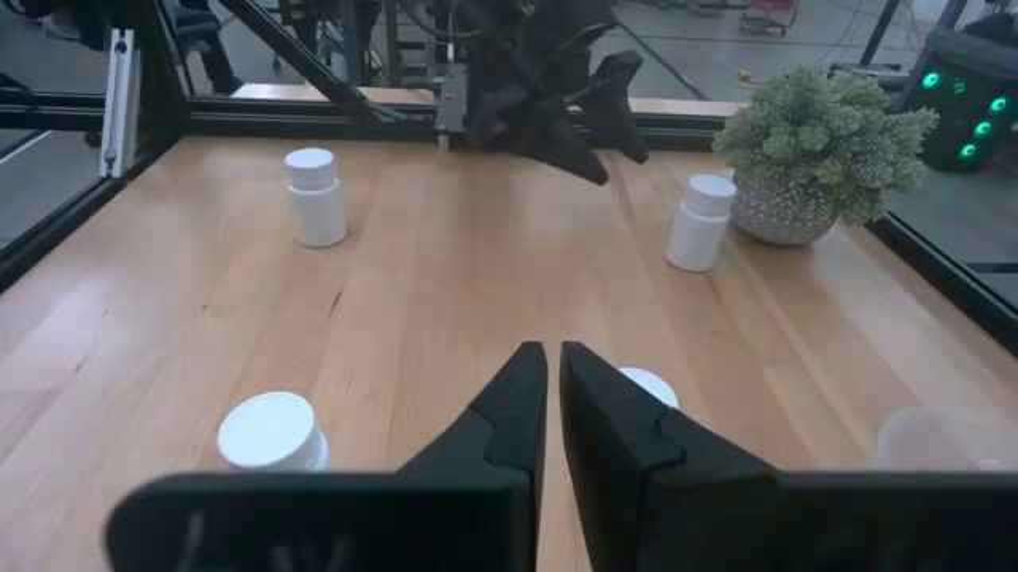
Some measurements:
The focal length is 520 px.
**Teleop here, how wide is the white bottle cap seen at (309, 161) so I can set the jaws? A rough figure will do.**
0.03 m.

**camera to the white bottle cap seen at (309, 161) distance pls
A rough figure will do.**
0.38 m.

